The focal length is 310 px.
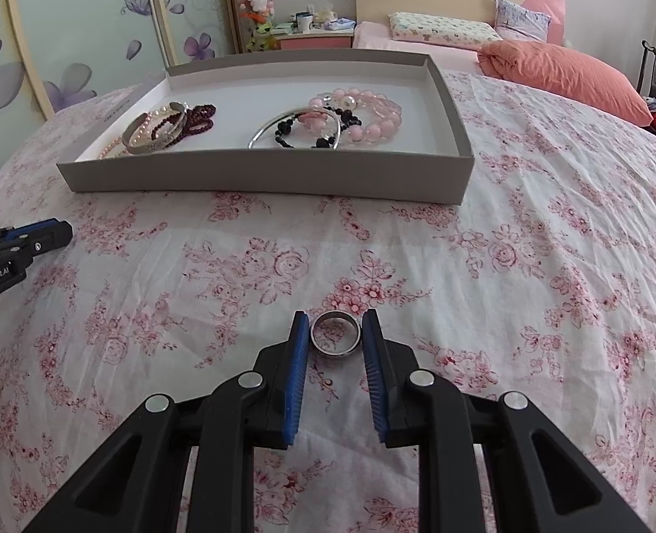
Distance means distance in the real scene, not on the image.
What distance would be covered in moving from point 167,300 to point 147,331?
0.79 inches

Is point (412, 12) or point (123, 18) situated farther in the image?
point (412, 12)

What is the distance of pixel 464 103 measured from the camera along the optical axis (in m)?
0.255

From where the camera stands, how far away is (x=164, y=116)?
0.849 feet

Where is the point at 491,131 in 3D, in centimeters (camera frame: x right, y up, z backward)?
(14.1, 11.4, -22.2)

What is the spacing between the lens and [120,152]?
0.230 m

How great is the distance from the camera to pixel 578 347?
0.112 metres

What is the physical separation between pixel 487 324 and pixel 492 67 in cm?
138.5

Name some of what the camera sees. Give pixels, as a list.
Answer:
- silver ring (335,340)
- pink bead bracelet (366,117)

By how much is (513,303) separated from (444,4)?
2.147 meters

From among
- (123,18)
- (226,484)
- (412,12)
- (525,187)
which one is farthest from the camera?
(412,12)

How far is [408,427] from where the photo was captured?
6.6cm

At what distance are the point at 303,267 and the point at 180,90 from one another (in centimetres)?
32.2

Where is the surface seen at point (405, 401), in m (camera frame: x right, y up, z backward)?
(0.020, -0.035, -0.074)

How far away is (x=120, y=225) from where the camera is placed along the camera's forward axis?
181mm

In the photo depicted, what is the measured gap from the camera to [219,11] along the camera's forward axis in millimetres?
1425

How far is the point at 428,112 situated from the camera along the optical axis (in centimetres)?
23.5
